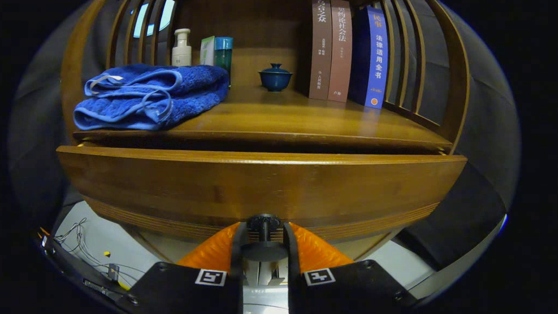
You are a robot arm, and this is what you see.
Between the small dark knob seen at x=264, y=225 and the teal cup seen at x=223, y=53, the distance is 34.9 centimetres.
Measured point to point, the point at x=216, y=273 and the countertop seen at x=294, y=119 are 16.0 centimetres apart.
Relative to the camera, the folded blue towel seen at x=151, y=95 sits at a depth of 11.1 centimetres.
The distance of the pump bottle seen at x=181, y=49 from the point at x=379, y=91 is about 41.1 centimetres.
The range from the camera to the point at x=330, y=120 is 18.3 centimetres.
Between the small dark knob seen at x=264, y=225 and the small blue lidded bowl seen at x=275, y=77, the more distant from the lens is the small blue lidded bowl.
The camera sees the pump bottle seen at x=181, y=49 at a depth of 25.8 centimetres.
